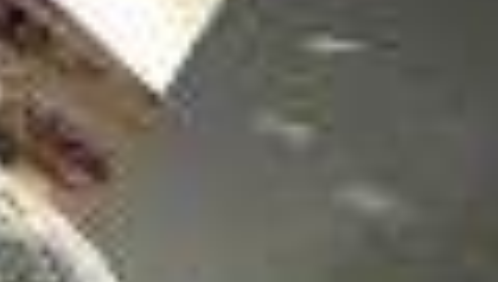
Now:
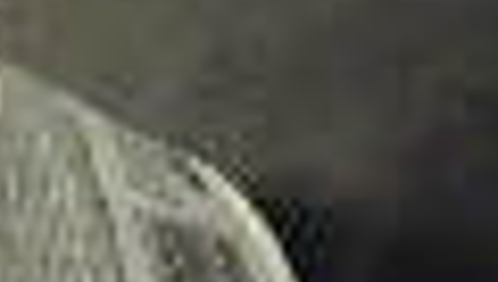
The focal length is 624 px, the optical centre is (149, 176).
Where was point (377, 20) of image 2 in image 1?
out of view
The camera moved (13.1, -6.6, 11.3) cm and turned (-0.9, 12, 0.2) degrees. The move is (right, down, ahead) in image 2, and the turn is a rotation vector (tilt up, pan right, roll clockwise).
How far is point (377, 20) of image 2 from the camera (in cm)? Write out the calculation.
Same point in image 1: out of view, so can't triangulate
Depth by eye ~ 18.3 cm
